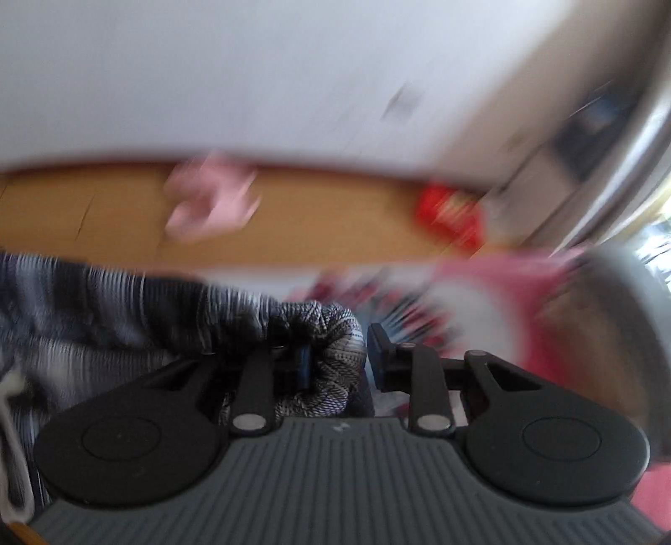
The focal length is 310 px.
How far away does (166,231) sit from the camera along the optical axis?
839mm

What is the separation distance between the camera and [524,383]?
2.78 inches

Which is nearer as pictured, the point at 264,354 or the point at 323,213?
the point at 264,354

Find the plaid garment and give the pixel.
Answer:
(331, 336)

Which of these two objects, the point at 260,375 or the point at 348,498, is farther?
the point at 260,375

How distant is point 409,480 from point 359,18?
89.6 centimetres

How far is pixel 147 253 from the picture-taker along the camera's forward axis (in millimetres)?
783

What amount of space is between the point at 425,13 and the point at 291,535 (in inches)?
38.62

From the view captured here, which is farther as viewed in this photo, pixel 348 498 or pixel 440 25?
pixel 440 25

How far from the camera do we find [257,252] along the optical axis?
896mm

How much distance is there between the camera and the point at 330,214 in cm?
107.3

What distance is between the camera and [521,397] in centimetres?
6.2

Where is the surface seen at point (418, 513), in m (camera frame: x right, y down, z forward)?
(0.012, 0.039, 0.038)

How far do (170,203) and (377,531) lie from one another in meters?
1.073

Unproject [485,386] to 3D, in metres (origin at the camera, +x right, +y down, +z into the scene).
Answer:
(0.036, 0.028, 0.069)

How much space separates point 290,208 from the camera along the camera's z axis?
1042 millimetres

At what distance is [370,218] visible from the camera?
3.660ft
